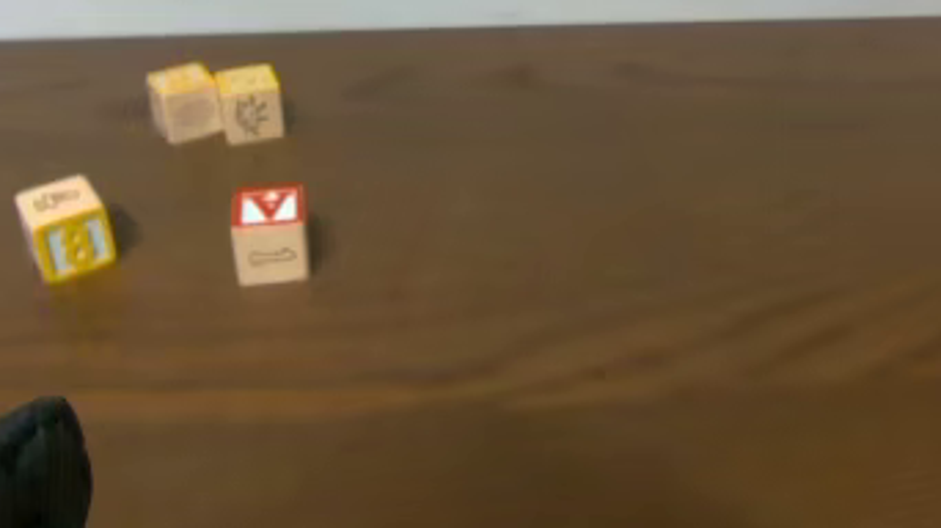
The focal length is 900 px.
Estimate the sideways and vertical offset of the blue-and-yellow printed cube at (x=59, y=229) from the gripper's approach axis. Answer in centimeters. Left: 18.7 cm, down: 11.2 cm
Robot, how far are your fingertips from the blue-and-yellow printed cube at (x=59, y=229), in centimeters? Roughly 32.8 cm
